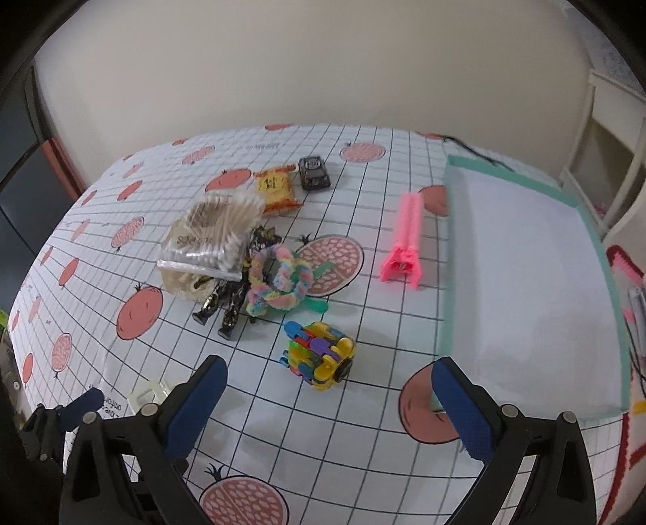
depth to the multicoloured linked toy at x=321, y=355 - 14 cm
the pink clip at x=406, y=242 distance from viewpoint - 20 cm
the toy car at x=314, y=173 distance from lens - 27 cm
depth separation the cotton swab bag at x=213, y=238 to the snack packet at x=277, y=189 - 7 cm
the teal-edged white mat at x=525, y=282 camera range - 18 cm
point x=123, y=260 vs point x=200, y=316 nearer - point x=200, y=316
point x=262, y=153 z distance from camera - 36 cm
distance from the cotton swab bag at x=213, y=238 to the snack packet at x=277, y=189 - 10 cm
